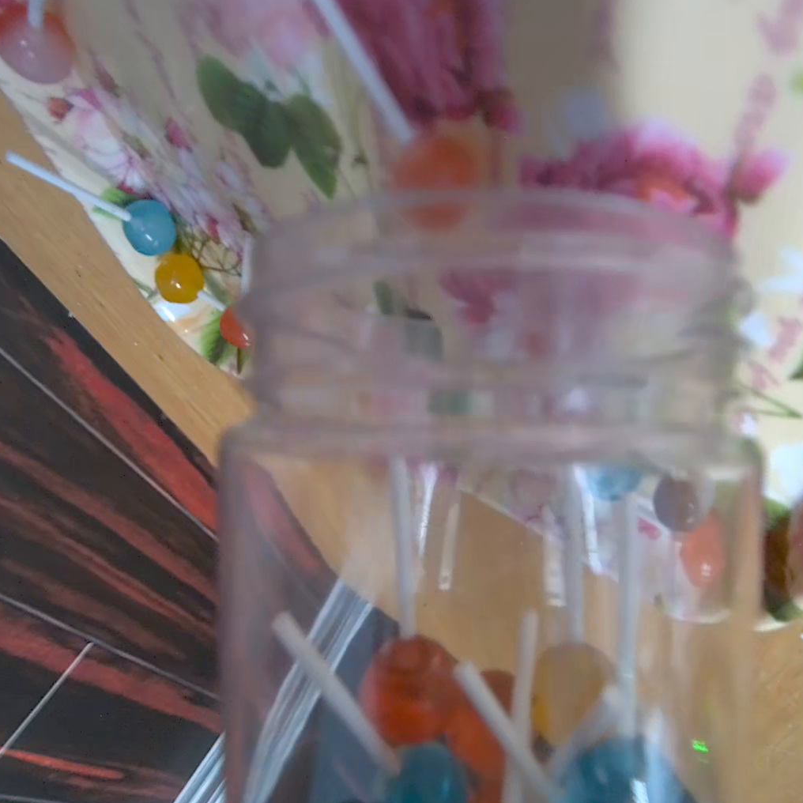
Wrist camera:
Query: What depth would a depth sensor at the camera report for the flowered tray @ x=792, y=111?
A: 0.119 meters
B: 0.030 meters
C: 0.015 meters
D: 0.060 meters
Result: D
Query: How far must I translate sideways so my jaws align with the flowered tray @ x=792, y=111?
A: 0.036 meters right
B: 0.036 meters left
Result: A
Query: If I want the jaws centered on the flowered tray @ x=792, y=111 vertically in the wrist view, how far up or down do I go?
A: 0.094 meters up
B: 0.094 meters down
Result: A
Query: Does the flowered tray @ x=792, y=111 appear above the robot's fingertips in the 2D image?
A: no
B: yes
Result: B
